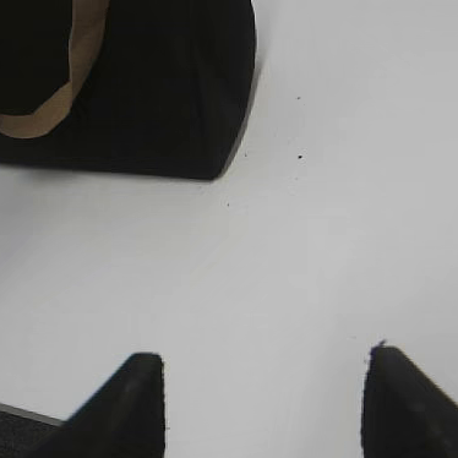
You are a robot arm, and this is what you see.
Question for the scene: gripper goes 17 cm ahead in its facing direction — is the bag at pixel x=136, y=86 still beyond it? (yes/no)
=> Yes
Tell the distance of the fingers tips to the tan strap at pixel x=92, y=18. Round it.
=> 34 cm
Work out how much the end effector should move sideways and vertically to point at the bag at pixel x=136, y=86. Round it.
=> Left: 8 cm and up: 2 cm
